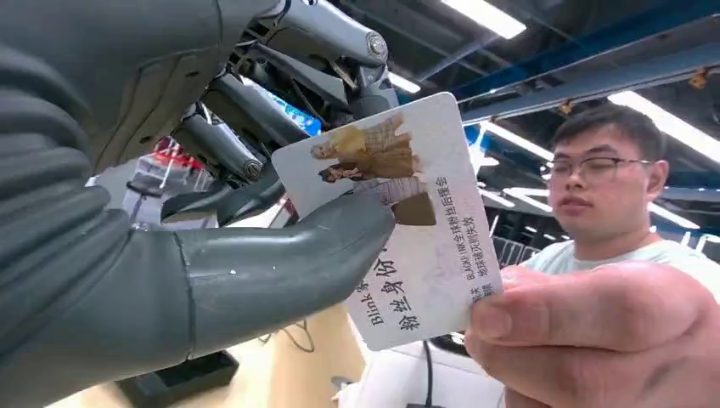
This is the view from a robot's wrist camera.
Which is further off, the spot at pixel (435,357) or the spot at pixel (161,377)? the spot at pixel (161,377)
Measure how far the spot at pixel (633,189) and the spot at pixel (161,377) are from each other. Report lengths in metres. 0.779 m
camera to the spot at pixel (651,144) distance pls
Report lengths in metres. 0.567 m
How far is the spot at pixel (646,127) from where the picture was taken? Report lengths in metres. 0.569 m
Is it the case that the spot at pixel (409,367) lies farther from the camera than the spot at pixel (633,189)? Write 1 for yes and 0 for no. 0
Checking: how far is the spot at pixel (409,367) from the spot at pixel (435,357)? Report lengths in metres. 0.034 m
